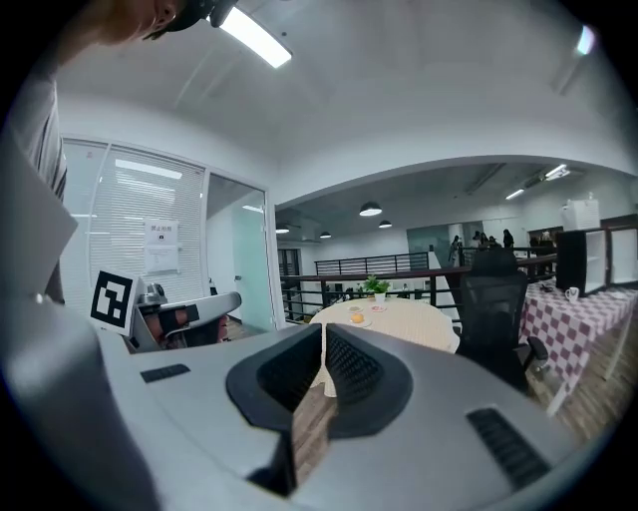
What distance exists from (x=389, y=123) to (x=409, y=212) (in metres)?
5.662

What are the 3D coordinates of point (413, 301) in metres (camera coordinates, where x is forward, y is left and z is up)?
(1.220, -0.827, -0.448)

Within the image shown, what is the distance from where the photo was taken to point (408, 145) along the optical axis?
4.527 ft

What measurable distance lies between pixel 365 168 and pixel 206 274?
216.7cm

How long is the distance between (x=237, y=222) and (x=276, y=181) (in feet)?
3.329

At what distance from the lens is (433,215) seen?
18.812 feet

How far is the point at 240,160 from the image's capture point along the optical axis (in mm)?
1815

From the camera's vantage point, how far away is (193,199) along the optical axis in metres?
1.271

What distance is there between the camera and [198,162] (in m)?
1.276

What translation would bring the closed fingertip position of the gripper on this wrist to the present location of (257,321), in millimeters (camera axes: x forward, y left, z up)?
(2177, 1081, -1105)

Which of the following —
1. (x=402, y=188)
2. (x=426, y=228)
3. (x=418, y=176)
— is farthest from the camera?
(x=426, y=228)

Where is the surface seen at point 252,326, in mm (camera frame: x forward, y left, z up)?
(2364, 1233, -1307)

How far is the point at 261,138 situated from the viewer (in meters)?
2.108

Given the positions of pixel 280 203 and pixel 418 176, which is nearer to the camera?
pixel 280 203

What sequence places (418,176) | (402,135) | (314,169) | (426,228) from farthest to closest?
(426,228) → (418,176) → (314,169) → (402,135)

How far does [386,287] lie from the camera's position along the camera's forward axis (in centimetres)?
133.6

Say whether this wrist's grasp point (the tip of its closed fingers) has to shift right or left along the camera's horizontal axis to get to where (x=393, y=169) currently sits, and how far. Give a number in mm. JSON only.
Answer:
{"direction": "right", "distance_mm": 807}

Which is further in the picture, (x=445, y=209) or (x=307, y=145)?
(x=445, y=209)

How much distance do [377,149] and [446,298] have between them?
178.87 inches

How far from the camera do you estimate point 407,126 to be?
136.3cm

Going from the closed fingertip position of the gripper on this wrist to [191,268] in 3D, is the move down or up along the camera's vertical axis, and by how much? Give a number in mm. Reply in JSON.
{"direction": "down", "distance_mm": 110}

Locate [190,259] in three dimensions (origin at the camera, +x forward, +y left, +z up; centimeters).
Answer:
(123.3, 132.6, -7.2)

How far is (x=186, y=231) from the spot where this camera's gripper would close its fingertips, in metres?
1.779

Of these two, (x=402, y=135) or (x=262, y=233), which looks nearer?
(x=402, y=135)

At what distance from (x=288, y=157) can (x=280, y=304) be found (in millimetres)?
2433

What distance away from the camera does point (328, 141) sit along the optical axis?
6.254 feet

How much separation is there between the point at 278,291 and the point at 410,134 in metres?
2.755
